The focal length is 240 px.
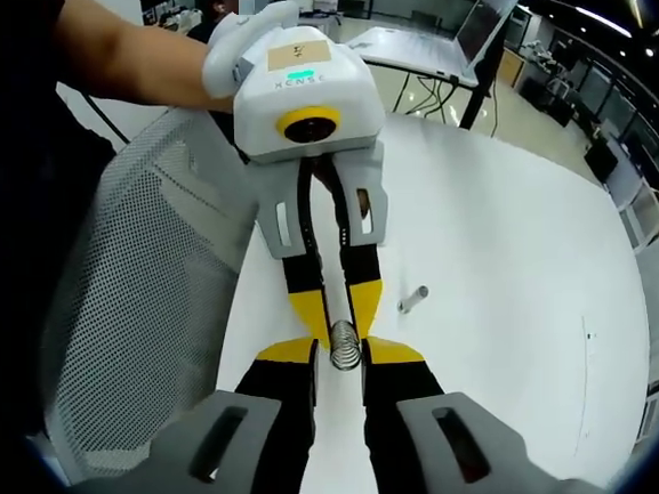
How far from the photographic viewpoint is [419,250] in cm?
29.7

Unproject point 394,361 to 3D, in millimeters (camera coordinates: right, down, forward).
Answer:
(24, 43, 82)

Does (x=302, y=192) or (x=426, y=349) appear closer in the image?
(x=302, y=192)

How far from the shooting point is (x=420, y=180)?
0.36 meters

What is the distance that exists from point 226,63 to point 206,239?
0.781 feet

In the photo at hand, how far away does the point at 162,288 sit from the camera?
20.3 cm

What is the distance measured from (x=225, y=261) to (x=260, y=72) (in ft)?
0.90

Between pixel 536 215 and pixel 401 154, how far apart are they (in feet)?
0.98

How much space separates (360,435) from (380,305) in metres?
0.15

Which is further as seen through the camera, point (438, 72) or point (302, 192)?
point (438, 72)

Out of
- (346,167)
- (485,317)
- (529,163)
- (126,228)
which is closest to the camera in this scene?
(346,167)

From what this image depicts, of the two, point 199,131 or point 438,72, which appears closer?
point 199,131

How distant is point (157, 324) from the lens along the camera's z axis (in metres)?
0.19

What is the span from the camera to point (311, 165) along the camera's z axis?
0.15 meters

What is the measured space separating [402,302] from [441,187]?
0.21m

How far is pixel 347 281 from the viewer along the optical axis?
144 millimetres

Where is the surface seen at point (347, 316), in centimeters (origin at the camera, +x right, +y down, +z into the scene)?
(2.0, 7.5, 25.3)

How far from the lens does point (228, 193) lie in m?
0.31

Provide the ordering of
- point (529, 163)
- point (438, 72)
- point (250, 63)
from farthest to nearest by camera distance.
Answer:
point (529, 163)
point (438, 72)
point (250, 63)

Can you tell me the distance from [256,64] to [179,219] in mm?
211

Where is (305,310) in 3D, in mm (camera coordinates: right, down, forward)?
(-15, 39, 144)

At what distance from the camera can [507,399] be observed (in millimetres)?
195

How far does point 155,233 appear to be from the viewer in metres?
0.20
